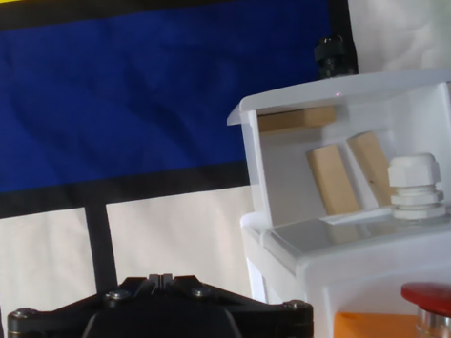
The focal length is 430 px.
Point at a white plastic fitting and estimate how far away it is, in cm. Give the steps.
Position in the image: (415, 175)
Endpoints: (411, 155), (420, 218)
Size in pixels = sqrt((420 - 411)**2 + (218 - 155)**2) = 64 px
Real size ~ 3.7 cm
Depth = focal length * real size / size in pixels = 430 * 3.7 / 64 = 24.9 cm
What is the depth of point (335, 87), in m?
0.33
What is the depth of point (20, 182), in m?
0.42
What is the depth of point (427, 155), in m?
0.26
